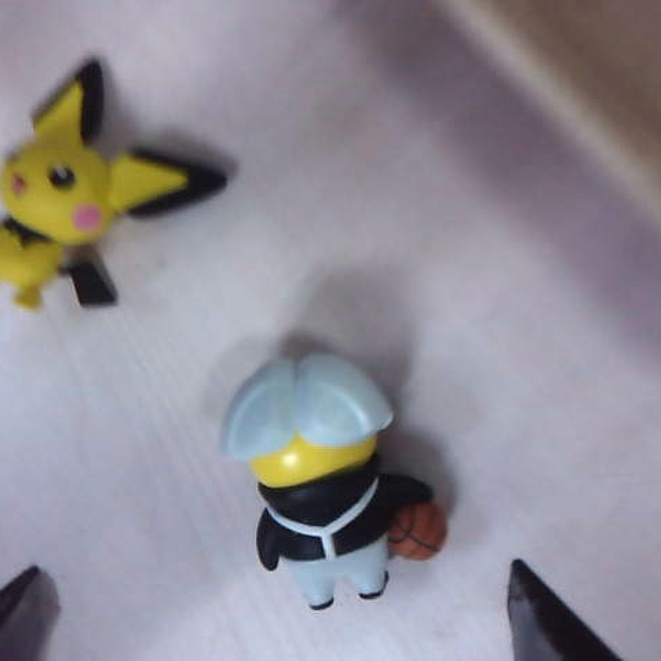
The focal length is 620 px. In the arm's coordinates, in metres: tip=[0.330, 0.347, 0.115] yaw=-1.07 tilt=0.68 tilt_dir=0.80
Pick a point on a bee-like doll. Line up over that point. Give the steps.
Bee-like doll: at (320, 475)
Where the gripper would land: (355, 511)
Gap right in the image ≈ -0.007 m
Gap up in the image ≈ 0.007 m
Image right, in the arm's axes = (cos(yaw), sin(yaw)) = (cos(-1.07), sin(-1.07)) = (0.480, -0.877)
Image up, in the arm's axes = (-sin(yaw), cos(yaw)) = (0.877, 0.480)
Move = gap right × image right + gap up × image up = -0.007 × (0.480, -0.877) + 0.007 × (0.877, 0.480) = (0.003, 0.009) m
Goal = tip + move = (0.330, 0.347) + (0.003, 0.009) = (0.333, 0.356) m
Distance to move = √(0.003² + 0.009²) = 0.009 m
Lined up already (within 0.02 m)? 0.009 < 0.02, so yes
